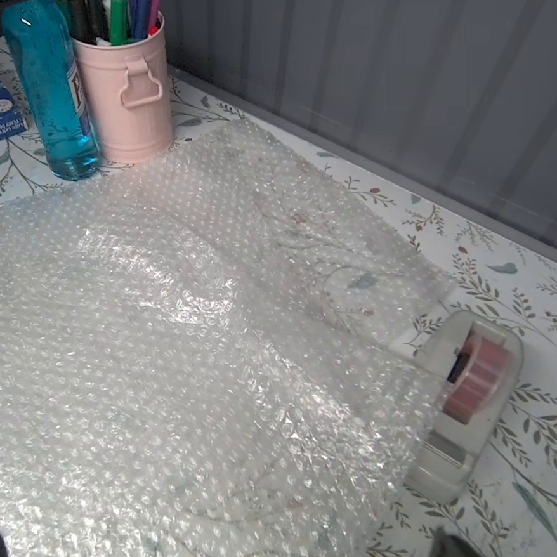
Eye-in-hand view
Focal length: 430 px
**Question:** Let's figure out how wide the blue bottle seen at x=34, y=24 is. Use inches. Number only.
**Answer:** 1.9

**Question:** I'd like the distance from the camera to the blue bottle seen at x=34, y=24. Use inches. Number only.
**Answer:** 13.4

